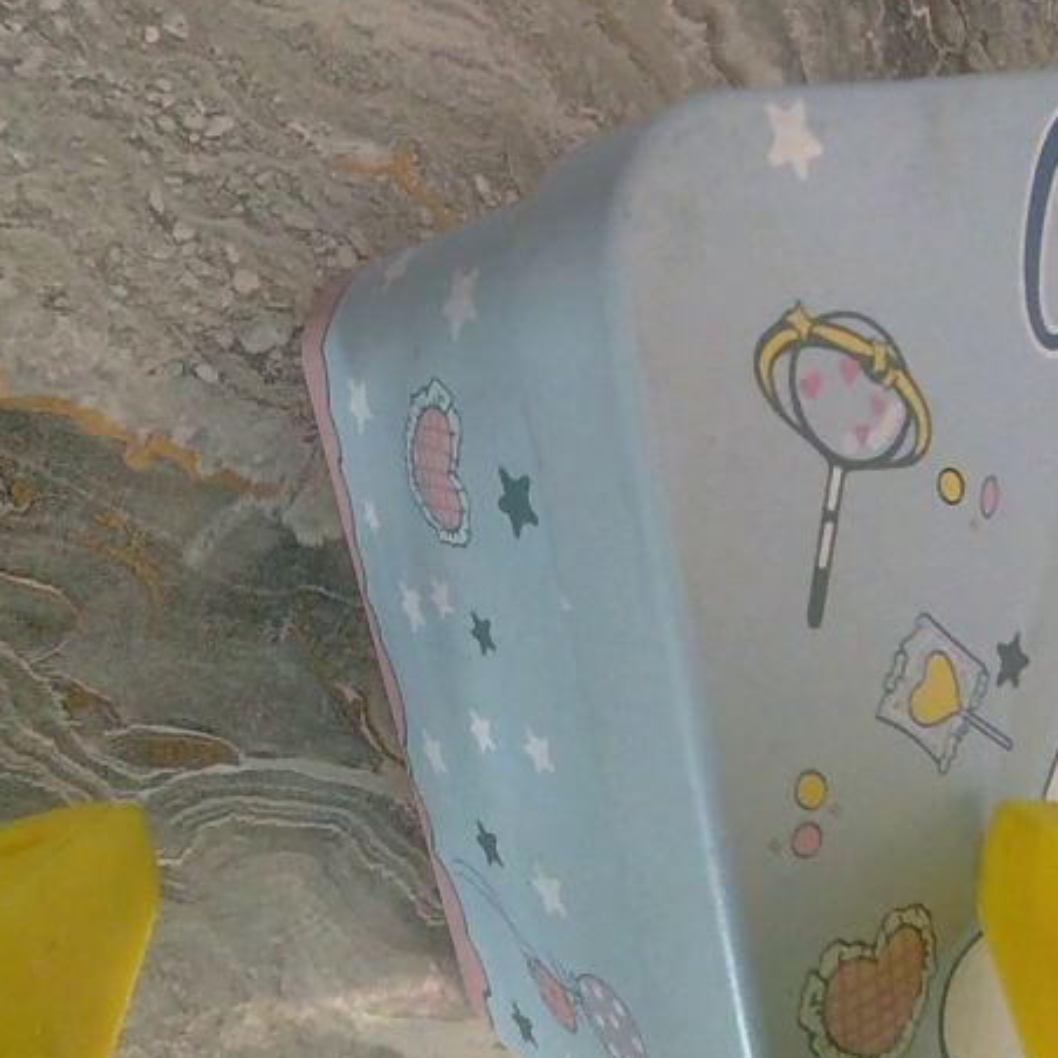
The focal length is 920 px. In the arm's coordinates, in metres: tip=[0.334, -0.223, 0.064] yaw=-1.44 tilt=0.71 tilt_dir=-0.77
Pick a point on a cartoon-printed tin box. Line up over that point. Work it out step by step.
Cartoon-printed tin box: pixel (811, 473)
Spot straight below the gripper: (562, 857)
Offset right in the picture ≈ 0.006 m
Offset up in the picture ≈ 0.039 m
Picture right, in the arm's axes = (cos(yaw), sin(yaw)) = (cos(-1.44), sin(-1.44)) = (0.130, -0.991)
Picture up, in the arm's axes = (-sin(yaw), cos(yaw)) = (0.991, 0.130)
Move = offset right · picture right + offset up · picture up = 0.006 · (0.130, -0.991) + 0.039 · (0.991, 0.130) = (0.039, -0.001) m
New position = tip + move = (0.334, -0.223) + (0.039, -0.001) = (0.373, -0.224) m
Distance to move = √(0.039² + (-0.001)²) = 0.039 m
Already lined up (within 0.02 m)? 0.039 ≥ 0.02, so no
